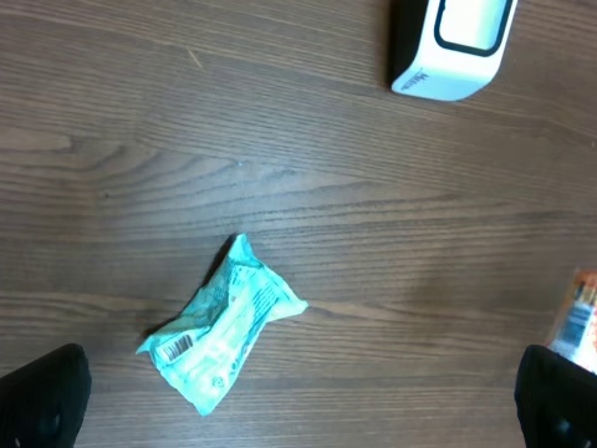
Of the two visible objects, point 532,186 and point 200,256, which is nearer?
point 200,256

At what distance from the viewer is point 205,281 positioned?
1.144ft

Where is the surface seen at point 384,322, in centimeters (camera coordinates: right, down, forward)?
(8.6, 9.9, 40.4)

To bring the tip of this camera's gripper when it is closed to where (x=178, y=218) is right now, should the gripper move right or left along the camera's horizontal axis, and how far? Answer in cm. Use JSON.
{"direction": "left", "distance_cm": 10.0}

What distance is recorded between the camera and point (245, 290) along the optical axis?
329 mm

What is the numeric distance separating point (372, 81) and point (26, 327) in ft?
1.212

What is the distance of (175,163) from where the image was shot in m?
0.341

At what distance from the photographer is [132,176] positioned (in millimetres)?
330

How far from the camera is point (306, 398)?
0.378 m

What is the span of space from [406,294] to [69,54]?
0.368m

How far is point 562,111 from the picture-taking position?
18.90 inches

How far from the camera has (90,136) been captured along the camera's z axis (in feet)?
1.048

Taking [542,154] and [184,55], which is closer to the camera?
[184,55]

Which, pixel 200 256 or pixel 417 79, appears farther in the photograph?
pixel 417 79

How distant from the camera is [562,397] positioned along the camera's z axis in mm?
76

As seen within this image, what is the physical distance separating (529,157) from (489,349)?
223mm

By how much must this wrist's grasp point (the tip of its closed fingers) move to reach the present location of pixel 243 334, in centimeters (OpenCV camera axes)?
(-4.3, 5.5, 23.2)

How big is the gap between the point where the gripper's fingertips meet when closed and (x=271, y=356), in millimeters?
286

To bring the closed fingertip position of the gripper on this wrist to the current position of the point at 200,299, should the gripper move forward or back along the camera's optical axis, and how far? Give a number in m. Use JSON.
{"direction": "forward", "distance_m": 0.246}

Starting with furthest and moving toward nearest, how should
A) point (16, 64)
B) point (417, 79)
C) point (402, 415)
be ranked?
point (402, 415)
point (417, 79)
point (16, 64)

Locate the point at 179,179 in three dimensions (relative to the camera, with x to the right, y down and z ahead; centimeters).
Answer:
(-10.0, -3.7, 34.1)

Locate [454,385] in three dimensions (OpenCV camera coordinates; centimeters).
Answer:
(16.8, 17.3, 43.2)

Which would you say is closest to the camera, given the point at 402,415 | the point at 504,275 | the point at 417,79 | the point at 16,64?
the point at 16,64

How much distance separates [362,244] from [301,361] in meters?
0.125

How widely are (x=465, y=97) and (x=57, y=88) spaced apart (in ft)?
1.216

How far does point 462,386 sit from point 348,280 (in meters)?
0.182

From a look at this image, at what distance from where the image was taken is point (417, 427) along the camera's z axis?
0.417 metres
